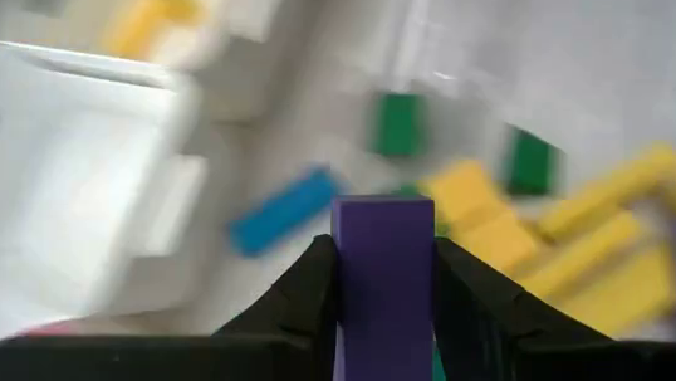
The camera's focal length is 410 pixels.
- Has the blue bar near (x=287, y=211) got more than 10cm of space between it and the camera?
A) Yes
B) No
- A)
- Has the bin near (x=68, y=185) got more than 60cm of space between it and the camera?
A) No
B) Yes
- A)
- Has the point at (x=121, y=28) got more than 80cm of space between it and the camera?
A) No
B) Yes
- A)
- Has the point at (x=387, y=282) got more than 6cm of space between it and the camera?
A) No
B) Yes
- B)
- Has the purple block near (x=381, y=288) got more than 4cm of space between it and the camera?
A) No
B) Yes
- B)
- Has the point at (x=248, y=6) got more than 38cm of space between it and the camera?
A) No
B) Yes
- A)
